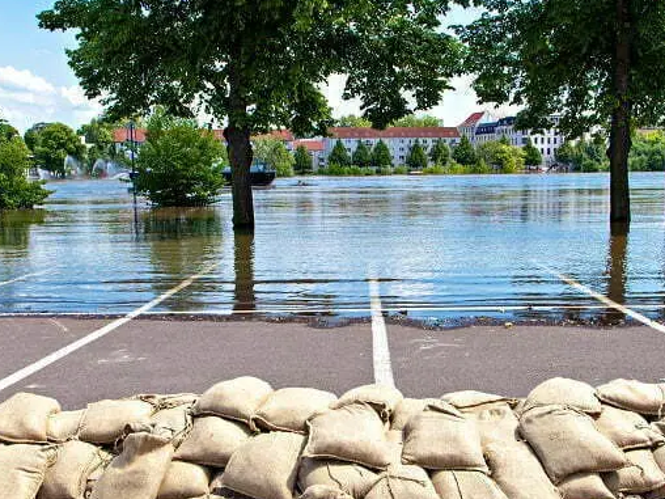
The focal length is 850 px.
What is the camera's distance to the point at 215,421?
12.8 feet

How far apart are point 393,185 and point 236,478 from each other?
66.9 m

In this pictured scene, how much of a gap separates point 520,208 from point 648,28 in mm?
12981

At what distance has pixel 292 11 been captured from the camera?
18.2 meters

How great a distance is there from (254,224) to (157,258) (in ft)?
29.0

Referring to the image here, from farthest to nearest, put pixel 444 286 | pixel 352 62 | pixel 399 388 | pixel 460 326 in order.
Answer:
pixel 352 62, pixel 444 286, pixel 460 326, pixel 399 388

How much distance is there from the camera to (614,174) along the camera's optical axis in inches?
853

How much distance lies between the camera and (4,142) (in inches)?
1583

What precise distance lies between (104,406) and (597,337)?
5.34m

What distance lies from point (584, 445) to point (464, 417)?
1.87 feet

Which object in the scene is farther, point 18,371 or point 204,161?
point 204,161

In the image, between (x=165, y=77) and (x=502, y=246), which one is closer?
(x=502, y=246)

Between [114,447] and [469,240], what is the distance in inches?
627

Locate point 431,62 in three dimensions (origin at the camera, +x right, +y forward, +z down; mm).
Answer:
(2436, 21006, -4592)

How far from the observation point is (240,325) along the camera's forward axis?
9.01 metres

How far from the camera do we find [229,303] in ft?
34.8

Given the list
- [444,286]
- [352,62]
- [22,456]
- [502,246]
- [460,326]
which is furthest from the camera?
[352,62]

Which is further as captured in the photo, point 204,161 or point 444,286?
point 204,161

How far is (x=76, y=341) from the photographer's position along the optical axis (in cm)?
830

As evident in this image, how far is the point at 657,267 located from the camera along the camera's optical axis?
13.6 meters

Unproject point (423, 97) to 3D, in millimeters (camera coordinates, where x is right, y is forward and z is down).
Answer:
(2323, 21735, -3857)

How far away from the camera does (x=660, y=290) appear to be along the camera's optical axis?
11.2 meters

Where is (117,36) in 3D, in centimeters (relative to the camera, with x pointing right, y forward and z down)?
(-474, 1914, -470)
